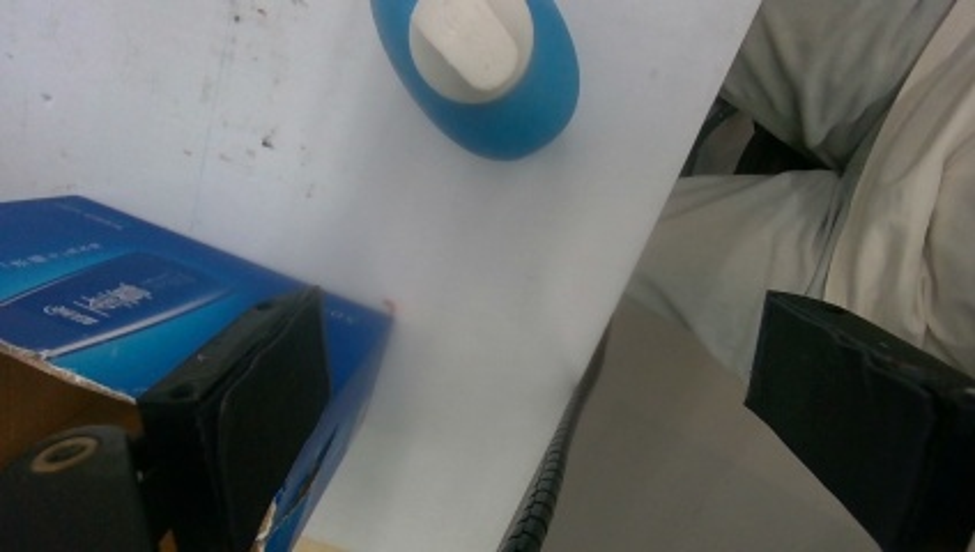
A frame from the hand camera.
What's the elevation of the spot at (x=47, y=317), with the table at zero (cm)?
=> 13.7 cm
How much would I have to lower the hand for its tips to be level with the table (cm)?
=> 22.2 cm
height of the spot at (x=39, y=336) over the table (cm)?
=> 15.1 cm
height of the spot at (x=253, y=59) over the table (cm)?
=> 0.0 cm
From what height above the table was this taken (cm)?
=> 32.9 cm
